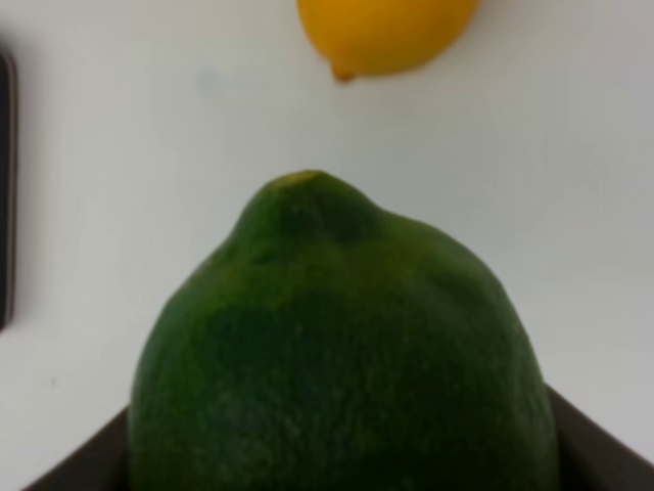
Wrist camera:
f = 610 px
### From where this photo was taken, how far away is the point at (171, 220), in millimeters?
~237 mm

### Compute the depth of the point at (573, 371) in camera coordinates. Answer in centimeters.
~24.2 cm

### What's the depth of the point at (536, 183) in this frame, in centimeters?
~22.4 cm

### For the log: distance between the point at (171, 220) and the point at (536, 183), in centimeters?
~13.7 cm

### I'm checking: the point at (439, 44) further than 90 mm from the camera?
yes

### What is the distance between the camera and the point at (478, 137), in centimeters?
~22.1 cm

